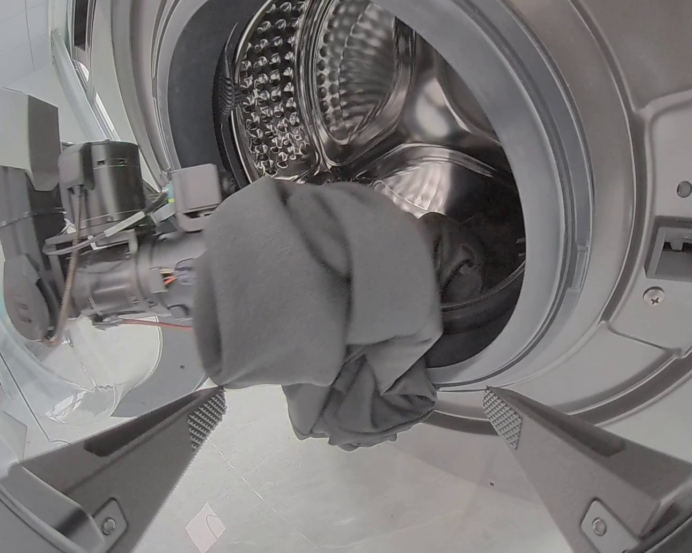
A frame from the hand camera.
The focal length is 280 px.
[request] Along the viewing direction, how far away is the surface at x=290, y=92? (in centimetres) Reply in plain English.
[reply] From the viewpoint of this photo, the surface at x=290, y=92 is 42.0 cm away.
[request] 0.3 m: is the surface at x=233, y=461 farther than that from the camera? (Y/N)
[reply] Y
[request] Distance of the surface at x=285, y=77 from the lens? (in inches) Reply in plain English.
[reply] The surface at x=285, y=77 sits 15.5 in from the camera.
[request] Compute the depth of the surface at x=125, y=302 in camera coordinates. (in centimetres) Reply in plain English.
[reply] The camera sees the surface at x=125, y=302 at a depth of 15.4 cm.
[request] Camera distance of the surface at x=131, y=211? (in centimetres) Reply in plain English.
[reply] The surface at x=131, y=211 lies at roughly 14.6 cm from the camera.
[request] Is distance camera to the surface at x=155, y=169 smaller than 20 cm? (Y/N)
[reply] N
